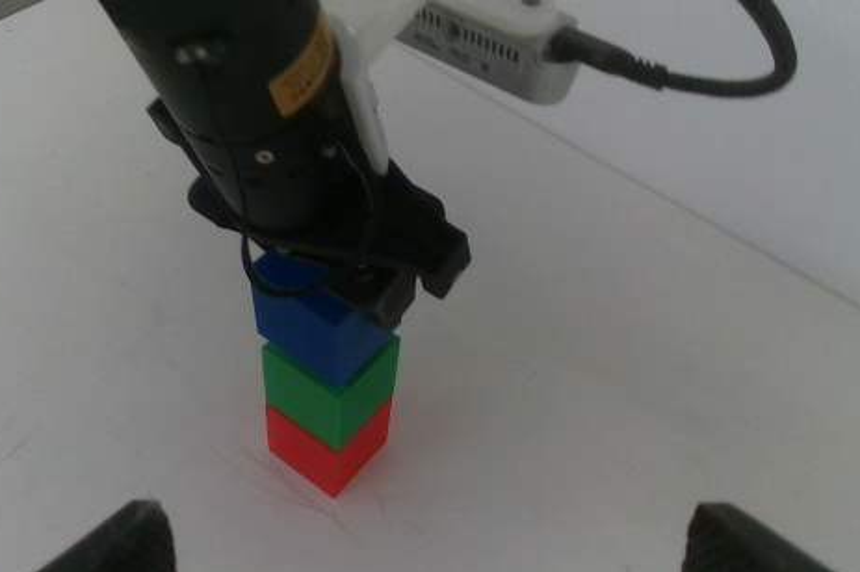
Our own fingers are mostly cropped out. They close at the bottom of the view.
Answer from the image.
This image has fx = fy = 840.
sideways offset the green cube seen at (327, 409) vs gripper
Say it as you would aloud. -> left by four centimetres
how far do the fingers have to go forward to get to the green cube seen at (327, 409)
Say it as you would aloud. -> twenty-seven centimetres
